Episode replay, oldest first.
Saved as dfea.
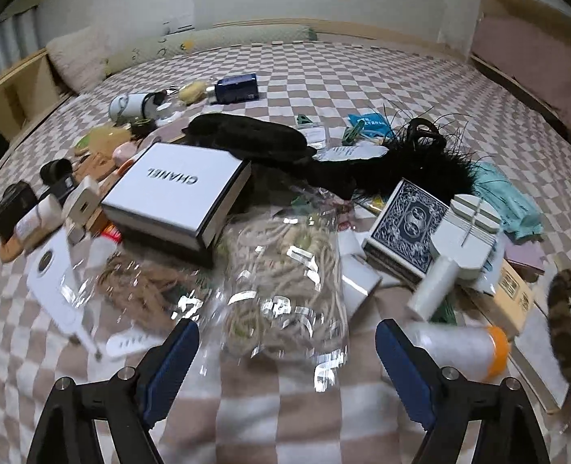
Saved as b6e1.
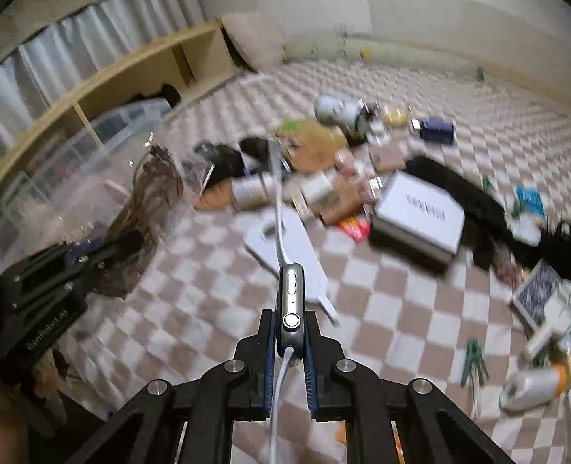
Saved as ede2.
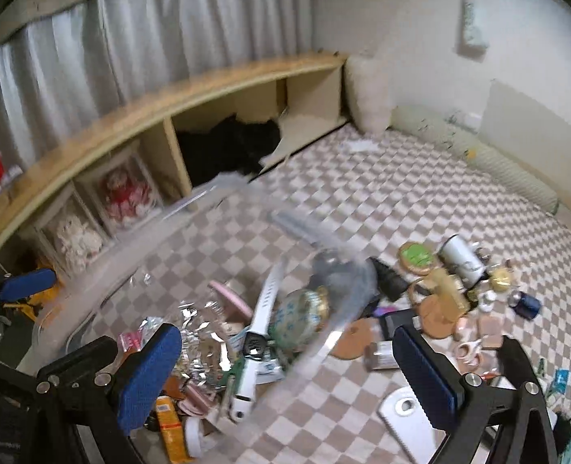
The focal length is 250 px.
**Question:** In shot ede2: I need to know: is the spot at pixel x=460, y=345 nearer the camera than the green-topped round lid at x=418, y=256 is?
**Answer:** Yes

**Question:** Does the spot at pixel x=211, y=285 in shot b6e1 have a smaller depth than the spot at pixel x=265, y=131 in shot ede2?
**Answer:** Yes

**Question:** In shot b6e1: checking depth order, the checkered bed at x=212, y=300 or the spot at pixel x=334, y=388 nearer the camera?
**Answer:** spot at pixel x=334, y=388

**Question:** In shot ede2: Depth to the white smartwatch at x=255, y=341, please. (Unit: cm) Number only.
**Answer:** 32.2

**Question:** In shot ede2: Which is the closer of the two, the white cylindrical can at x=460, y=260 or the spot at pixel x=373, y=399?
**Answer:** spot at pixel x=373, y=399

